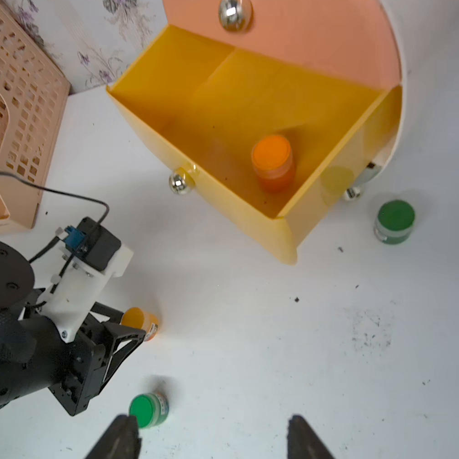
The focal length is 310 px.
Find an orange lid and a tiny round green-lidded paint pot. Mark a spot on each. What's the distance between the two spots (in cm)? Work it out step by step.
Orange lid: at (271, 152), depth ≈ 25.1 cm
Tiny round green-lidded paint pot: at (396, 218), depth ≈ 29.5 cm
Difference in the image plane ≈ 13.8 cm
Depth difference = 29.5 - 25.1 = 4.4 cm
Distance = sqrt(difference in the image plane^2 + depth difference^2) = sqrt(13.8^2 + 4.4^2) = 14.5 cm
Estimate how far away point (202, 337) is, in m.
0.365
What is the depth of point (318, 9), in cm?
17.7
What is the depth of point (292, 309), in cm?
33.6
